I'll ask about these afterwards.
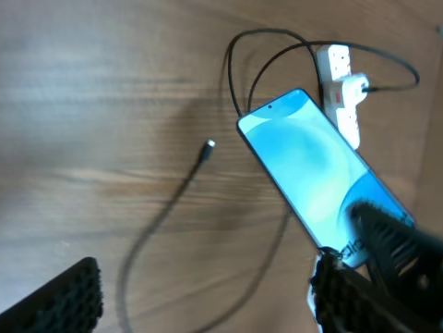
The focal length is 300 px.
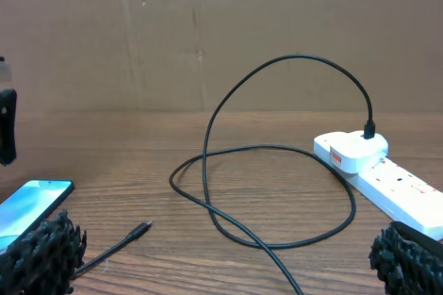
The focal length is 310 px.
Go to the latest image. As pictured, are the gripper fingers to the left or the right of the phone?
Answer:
Right
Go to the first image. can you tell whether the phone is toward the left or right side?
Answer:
Right
